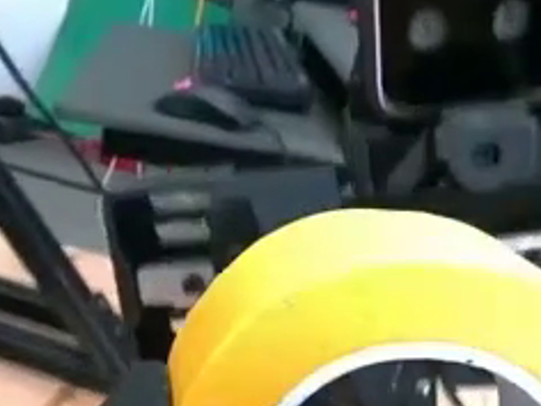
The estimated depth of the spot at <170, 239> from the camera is 19 centimetres.
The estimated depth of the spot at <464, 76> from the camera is 19 centimetres.
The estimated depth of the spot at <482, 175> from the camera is 19 centimetres.
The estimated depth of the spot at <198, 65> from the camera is 97 centimetres.
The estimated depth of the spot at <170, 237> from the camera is 19 centimetres.
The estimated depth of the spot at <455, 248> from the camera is 8 centimetres.
